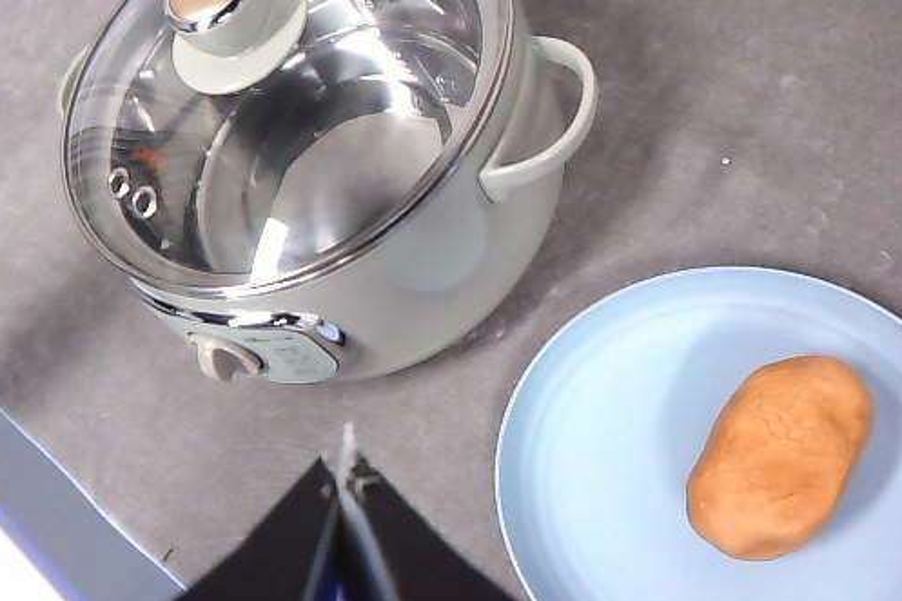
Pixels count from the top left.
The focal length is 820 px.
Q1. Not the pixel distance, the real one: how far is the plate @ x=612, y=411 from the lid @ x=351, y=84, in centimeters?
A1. roughly 25.4 cm

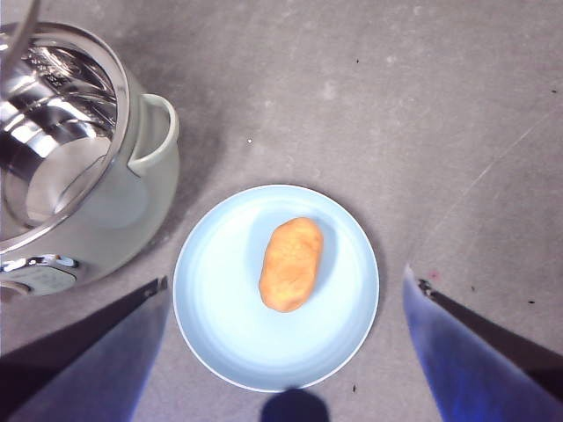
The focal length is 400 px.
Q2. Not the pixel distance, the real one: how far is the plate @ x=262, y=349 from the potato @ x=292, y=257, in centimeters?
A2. roughly 10.0 cm

